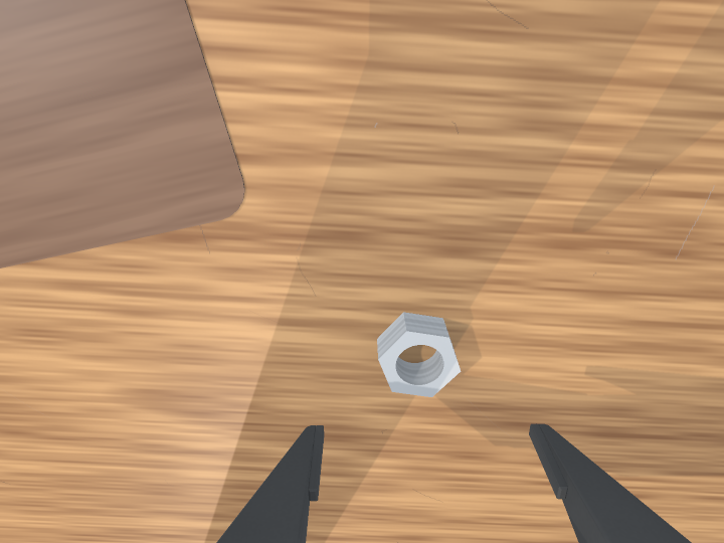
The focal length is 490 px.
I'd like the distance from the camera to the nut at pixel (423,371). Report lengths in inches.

7.1 inches.

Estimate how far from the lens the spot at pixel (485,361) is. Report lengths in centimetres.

18.5 centimetres.

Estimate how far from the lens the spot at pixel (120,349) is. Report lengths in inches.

7.2 inches.

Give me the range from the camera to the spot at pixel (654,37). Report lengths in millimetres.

140 millimetres.

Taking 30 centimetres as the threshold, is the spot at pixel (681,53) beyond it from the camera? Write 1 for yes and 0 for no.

0

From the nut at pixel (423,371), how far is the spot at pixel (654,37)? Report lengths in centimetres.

12.8 centimetres.

